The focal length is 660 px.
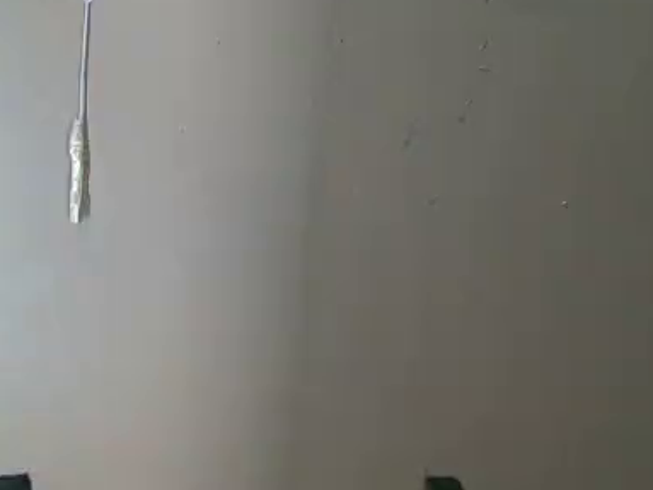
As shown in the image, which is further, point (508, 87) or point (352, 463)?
point (352, 463)

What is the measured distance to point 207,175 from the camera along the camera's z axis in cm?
56.9

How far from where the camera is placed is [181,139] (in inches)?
22.17

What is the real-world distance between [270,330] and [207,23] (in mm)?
271

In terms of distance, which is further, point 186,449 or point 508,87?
point 186,449

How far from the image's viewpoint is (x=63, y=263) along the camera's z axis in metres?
0.578

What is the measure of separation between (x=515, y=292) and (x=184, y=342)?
0.298 m

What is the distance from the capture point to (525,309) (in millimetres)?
598

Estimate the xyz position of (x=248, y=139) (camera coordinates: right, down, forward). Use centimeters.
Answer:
(-6.8, -9.1, 56.5)

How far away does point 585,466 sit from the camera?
0.625 metres

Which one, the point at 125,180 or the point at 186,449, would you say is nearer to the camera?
the point at 125,180

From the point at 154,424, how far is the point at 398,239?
0.283 metres

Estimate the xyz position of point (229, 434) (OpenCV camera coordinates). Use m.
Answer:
(-0.091, 0.177, 0.611)

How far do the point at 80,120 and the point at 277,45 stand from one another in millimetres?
181

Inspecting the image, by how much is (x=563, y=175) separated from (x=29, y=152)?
0.462 m

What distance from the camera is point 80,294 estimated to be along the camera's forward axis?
1.915 feet

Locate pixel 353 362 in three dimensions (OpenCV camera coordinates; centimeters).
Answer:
(2.4, 10.7, 60.3)

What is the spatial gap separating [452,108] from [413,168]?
0.193 ft

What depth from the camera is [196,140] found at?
56.4cm

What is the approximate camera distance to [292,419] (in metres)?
0.610

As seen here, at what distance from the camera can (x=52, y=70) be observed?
0.549 metres
